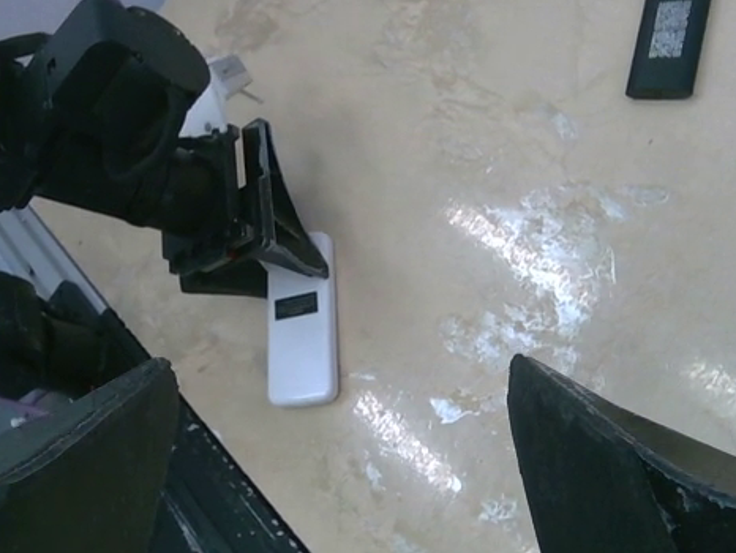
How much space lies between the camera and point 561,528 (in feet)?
0.359

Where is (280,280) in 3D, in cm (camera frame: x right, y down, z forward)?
(-6.9, 0.3, 48.3)

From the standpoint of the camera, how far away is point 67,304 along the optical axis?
24.05 inches

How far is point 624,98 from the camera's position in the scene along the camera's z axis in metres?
0.422

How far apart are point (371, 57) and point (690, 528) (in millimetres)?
512

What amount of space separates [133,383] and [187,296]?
0.449 m

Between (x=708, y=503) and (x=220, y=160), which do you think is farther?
(x=220, y=160)

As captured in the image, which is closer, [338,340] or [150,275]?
[338,340]

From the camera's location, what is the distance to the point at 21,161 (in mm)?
310

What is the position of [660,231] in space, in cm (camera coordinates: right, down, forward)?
(18.0, -2.7, 38.7)

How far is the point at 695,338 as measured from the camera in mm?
362

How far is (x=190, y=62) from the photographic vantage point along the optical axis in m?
0.324

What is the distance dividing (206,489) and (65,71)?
0.323 meters

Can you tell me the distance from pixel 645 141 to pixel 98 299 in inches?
19.62

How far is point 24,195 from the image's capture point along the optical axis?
0.324m

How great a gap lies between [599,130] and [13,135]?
35.5 centimetres

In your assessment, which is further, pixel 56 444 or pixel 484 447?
pixel 484 447

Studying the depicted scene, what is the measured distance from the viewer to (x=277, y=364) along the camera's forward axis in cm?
46.4

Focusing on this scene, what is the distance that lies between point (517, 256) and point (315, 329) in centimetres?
15.3

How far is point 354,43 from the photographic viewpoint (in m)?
0.547

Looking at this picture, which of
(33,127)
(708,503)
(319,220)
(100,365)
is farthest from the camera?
(100,365)

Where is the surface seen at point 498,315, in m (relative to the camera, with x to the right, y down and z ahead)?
(0.087, 0.026, 0.418)

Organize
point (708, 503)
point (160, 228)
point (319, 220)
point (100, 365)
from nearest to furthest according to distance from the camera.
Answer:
point (708, 503)
point (160, 228)
point (319, 220)
point (100, 365)
